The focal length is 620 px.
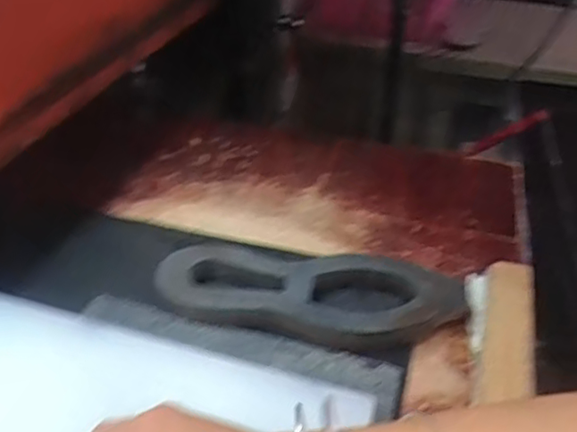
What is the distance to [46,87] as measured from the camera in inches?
22.45

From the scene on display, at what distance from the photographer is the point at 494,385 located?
45.3 cm

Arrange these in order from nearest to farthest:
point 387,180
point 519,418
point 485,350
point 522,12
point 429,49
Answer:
point 519,418
point 485,350
point 387,180
point 429,49
point 522,12

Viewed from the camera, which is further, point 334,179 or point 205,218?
point 334,179

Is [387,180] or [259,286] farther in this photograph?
[387,180]

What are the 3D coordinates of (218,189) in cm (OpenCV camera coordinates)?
(-7.7, -2.9, 67.9)

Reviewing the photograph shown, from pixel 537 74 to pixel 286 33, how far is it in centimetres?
94.2

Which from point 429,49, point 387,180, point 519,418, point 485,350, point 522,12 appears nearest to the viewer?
point 519,418

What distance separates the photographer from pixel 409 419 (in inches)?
12.71

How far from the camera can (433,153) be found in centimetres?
73.0

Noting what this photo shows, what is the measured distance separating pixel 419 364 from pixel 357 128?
105.0 cm

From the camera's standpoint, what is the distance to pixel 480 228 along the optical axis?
0.630 meters

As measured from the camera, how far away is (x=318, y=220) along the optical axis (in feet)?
2.075

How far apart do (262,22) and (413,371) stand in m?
0.687

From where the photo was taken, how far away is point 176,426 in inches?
11.82

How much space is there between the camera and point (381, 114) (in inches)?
57.26

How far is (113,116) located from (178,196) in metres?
0.281

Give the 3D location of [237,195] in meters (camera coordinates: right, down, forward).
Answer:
(-0.056, -0.023, 0.674)

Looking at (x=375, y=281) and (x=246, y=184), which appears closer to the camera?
(x=375, y=281)

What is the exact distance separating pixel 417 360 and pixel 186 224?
26.7 centimetres

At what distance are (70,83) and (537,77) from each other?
142.4cm

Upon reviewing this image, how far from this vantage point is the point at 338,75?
54.36 inches

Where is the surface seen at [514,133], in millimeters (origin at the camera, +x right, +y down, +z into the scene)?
(518, -190, 1417)
